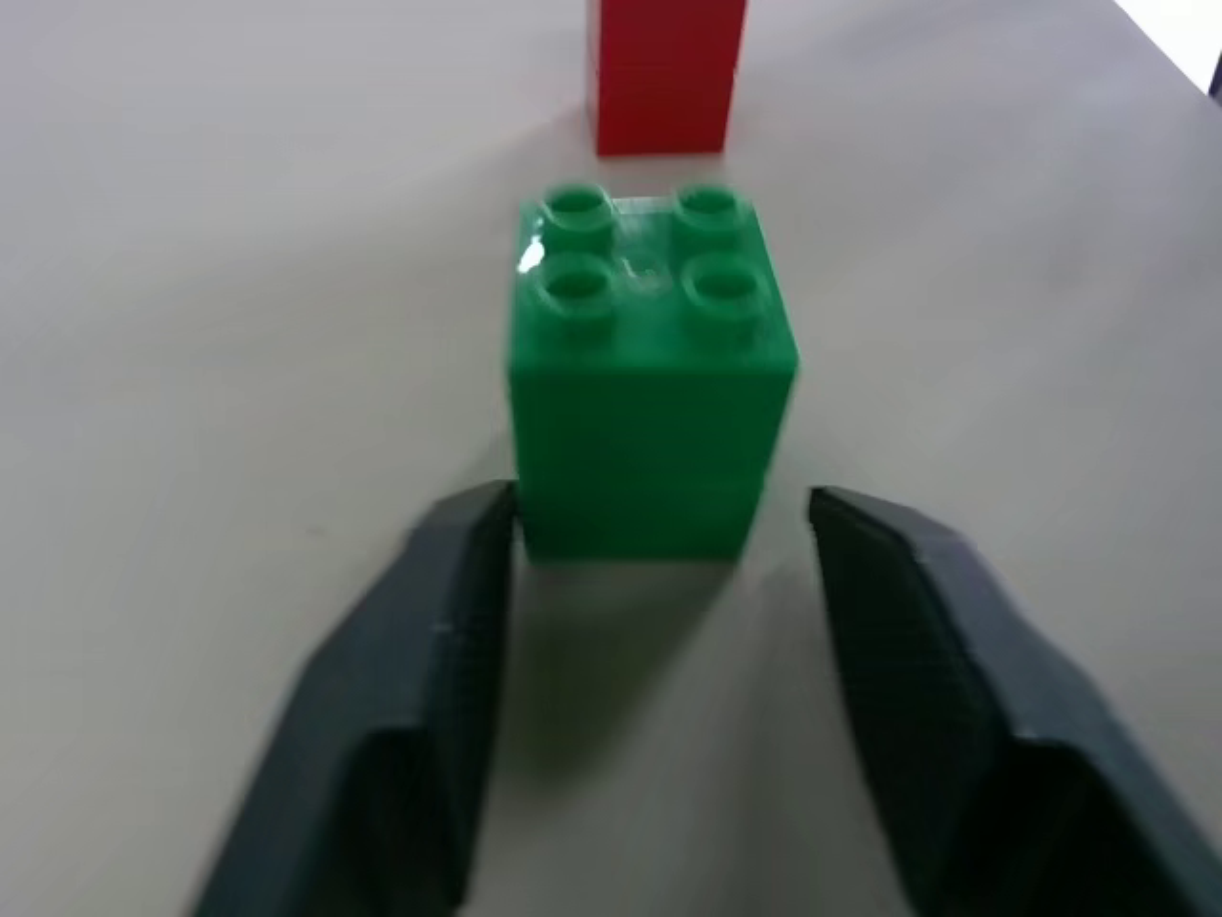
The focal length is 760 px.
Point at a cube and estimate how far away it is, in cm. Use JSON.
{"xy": [650, 384], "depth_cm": 8.2}
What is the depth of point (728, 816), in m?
0.08
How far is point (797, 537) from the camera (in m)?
0.11
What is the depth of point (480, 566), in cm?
8.3
